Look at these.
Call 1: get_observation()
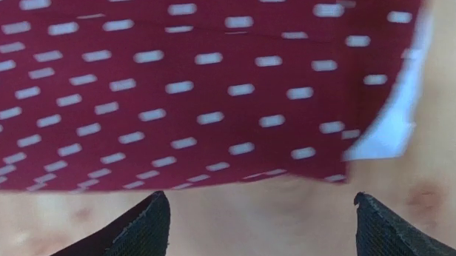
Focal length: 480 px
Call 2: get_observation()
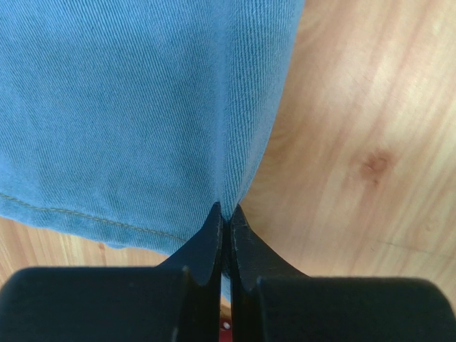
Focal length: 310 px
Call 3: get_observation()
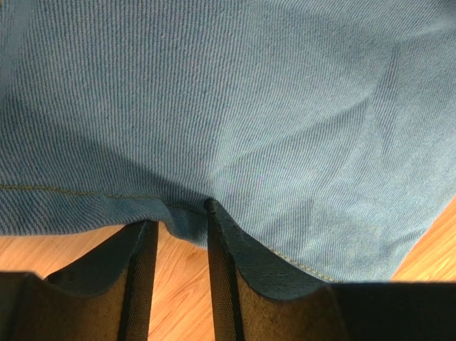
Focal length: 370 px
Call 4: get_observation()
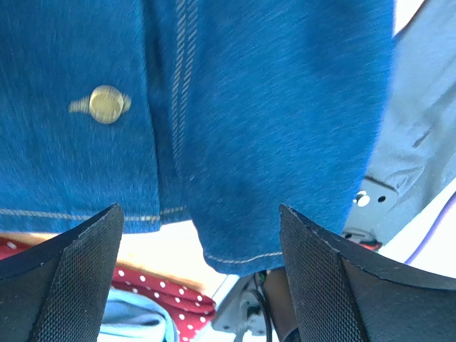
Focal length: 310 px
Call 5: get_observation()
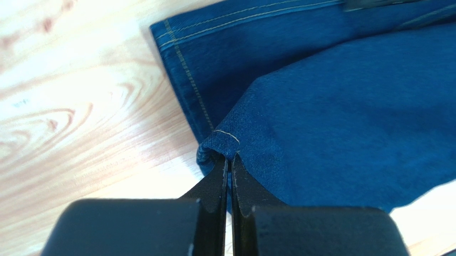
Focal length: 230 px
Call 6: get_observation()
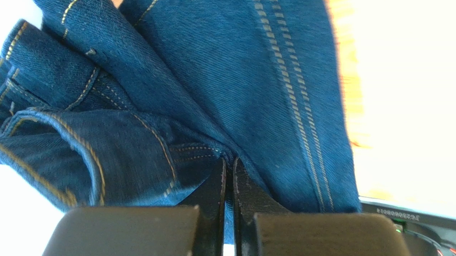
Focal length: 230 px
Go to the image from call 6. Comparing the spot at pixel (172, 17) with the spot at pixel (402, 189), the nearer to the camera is the spot at pixel (172, 17).
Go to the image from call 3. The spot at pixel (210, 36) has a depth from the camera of 11.9 centimeters.
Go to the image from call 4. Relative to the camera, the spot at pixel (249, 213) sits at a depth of 17.8 centimeters.
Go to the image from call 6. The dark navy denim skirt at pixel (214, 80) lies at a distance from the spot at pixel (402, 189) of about 20.0 centimeters.
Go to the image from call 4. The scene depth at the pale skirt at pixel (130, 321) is 21.8 centimeters.
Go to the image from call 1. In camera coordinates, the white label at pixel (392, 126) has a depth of 15.4 centimeters.
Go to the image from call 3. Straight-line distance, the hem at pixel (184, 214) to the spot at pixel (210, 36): 7.2 centimeters.
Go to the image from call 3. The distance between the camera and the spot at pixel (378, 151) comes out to 18.0 centimeters.
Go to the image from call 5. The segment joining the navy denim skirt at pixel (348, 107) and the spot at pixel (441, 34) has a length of 11.2 centimeters.
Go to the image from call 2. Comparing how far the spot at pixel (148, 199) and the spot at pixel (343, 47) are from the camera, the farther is the spot at pixel (148, 199).
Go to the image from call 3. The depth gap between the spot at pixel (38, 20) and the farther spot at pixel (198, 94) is 3.2 centimeters.
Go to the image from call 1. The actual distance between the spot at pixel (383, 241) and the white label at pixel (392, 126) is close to 5.4 centimeters.
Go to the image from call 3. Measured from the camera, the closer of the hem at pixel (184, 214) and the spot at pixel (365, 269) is the hem at pixel (184, 214).
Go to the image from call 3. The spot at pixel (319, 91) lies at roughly 15.0 centimeters from the camera.
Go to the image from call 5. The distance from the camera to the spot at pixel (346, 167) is 22.3 centimeters.
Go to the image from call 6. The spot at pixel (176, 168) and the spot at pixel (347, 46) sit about 11.5 centimeters from each other.
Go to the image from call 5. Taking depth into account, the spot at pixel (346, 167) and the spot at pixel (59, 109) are 26.3 centimeters apart.
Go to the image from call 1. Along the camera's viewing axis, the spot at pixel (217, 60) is 15.8 centimeters out.
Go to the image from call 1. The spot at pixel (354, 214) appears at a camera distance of 16.8 centimeters.
